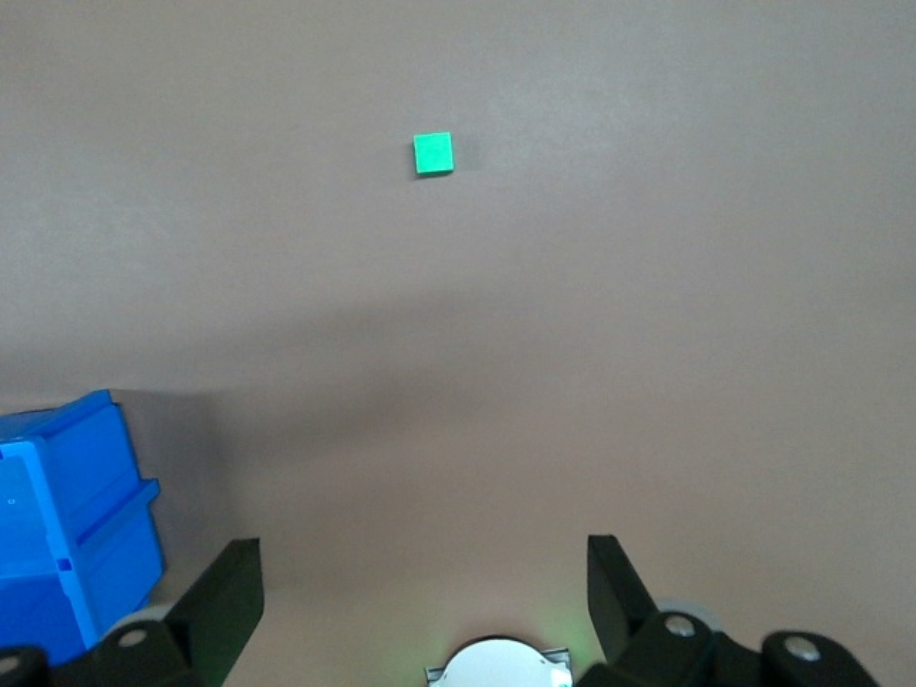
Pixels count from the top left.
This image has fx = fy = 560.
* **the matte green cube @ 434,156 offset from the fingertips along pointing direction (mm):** 398
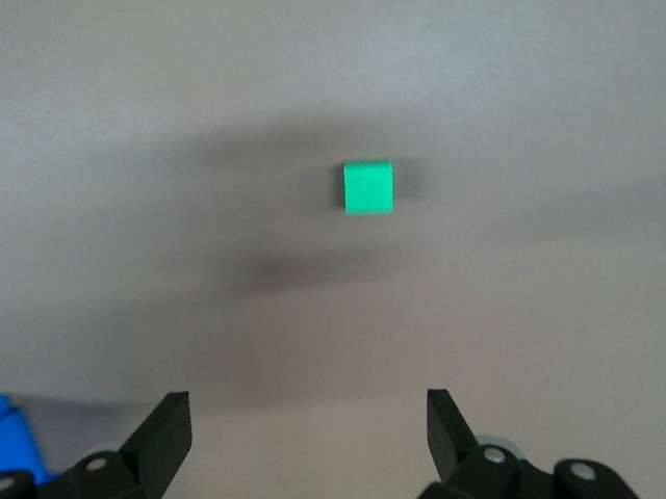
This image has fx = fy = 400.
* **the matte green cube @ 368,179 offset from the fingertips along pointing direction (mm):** 149
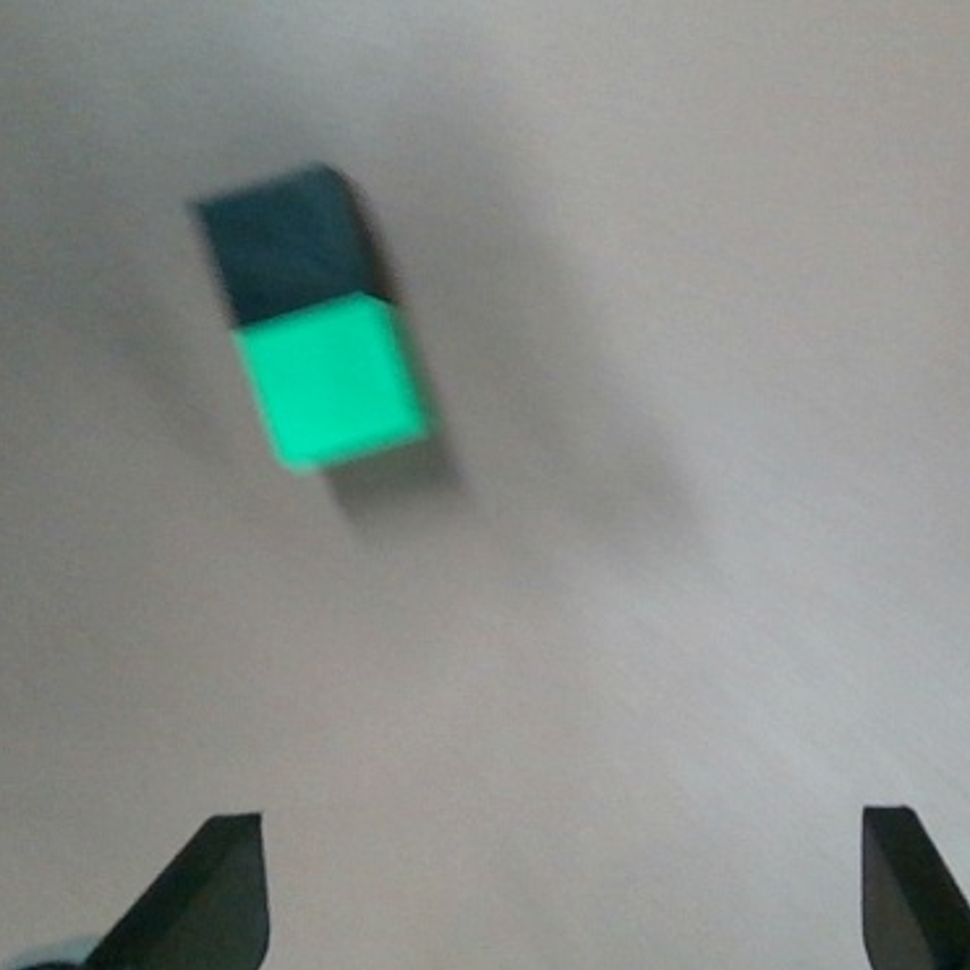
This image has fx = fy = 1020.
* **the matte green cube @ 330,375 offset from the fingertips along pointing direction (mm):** 89
